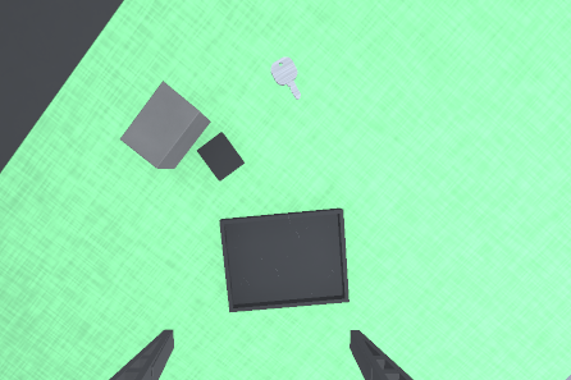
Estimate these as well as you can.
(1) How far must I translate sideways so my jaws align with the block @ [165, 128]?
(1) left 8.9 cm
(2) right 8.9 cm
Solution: (1)
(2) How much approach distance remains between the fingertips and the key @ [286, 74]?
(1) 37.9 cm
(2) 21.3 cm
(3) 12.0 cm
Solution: (2)
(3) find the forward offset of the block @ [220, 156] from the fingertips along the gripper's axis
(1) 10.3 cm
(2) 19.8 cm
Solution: (2)
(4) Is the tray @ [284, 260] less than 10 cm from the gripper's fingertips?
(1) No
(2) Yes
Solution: (1)
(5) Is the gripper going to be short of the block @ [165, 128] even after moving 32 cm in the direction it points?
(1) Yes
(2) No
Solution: (2)
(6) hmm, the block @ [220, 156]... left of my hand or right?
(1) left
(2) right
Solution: (1)
